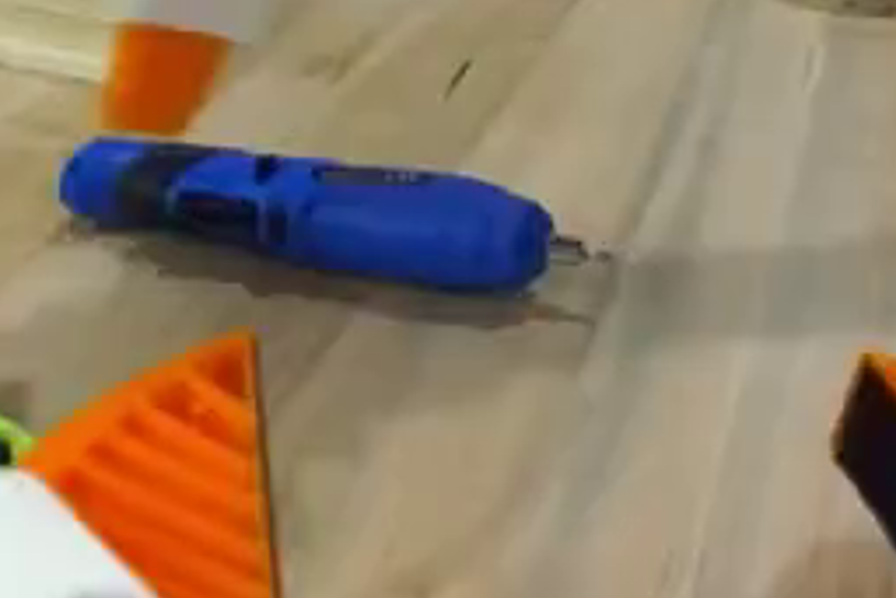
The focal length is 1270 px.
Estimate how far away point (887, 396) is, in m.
0.18
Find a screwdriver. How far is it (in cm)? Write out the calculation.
Location: (421, 229)
Endpoints: (65, 177), (584, 251)
Size in the image = √((584 - 65)² + (251 - 177)²) = 524 px
Real size ≈ 22.3 cm
Distance from the camera = focal length · real size / size in the image = 1270 · 22.3 / 524 = 54.0 cm
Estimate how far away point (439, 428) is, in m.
0.45
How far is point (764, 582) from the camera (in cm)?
38.8
